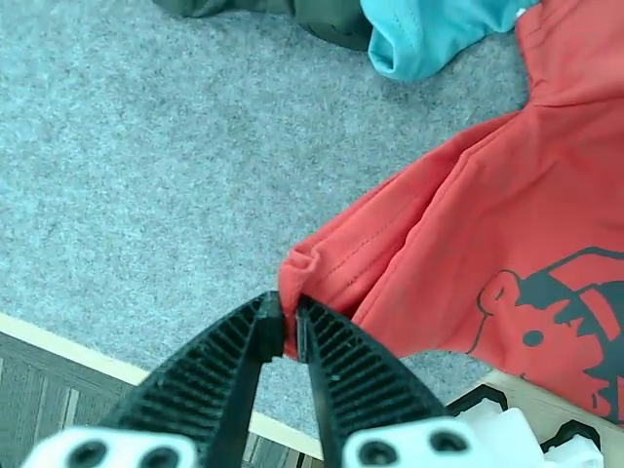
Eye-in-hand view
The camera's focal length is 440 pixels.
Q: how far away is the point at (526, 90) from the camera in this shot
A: 221 mm.
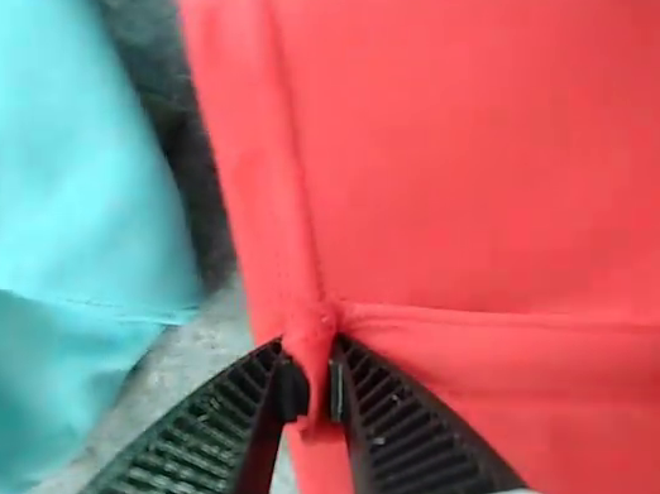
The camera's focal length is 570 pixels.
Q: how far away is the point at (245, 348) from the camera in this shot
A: 148 mm.
